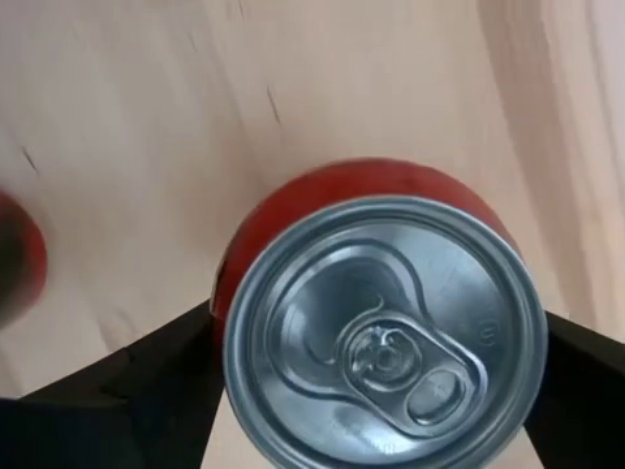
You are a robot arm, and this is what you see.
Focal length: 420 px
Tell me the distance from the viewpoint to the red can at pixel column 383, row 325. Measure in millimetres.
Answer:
70 millimetres or so.
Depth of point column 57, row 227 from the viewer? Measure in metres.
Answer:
The depth is 0.176 metres.
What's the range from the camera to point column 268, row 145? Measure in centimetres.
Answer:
17.8 centimetres.
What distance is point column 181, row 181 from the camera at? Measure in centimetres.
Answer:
Somewhere near 17.8 centimetres.
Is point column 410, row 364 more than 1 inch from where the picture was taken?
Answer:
Yes
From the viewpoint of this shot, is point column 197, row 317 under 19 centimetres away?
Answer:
Yes
